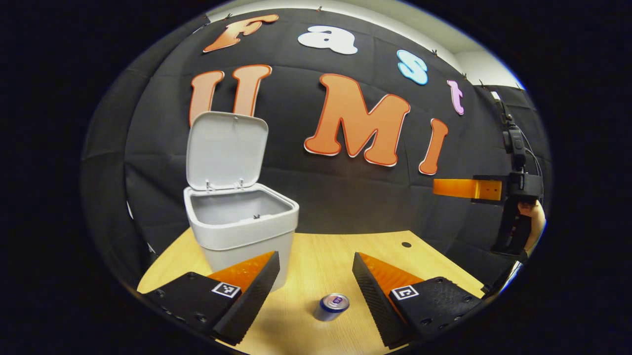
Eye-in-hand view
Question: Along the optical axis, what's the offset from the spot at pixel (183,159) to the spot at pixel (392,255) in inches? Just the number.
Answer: 5.4

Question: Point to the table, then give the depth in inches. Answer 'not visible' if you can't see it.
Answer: (340,256), 21.9 inches

